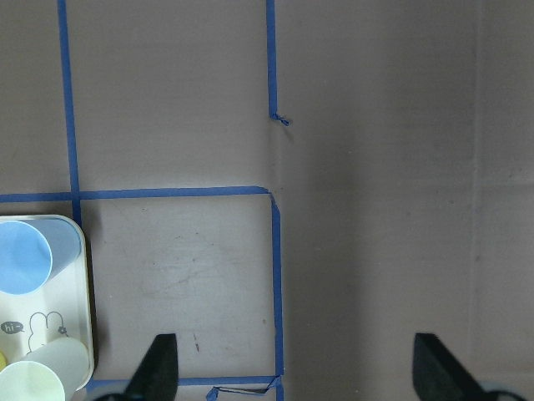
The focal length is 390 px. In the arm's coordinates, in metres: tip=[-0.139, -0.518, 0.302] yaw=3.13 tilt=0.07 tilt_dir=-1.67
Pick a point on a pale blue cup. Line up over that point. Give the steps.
Pale blue cup: pixel (37, 248)
Spot straight below the gripper: (280, 237)
Gap right in the image ≈ -0.292 m
Gap up in the image ≈ -0.008 m
Image right, in the arm's axes = (cos(yaw), sin(yaw)) = (cos(3.13), sin(3.13)) = (-1.000, 0.012)
Image up, in the arm's axes = (-sin(yaw), cos(yaw)) = (-0.012, -1.000)
Move = gap right × image right + gap up × image up = -0.292 × (-1.000, 0.012) + (-0.008) × (-0.012, -1.000) = (0.292, 0.004) m
New position = tip + move = (-0.139, -0.518) + (0.292, 0.004) = (0.153, -0.514) m
Distance to move = √(0.292² + 0.004²) = 0.292 m
Lined up already (within 0.02 m)? 0.292 ≥ 0.02, so no
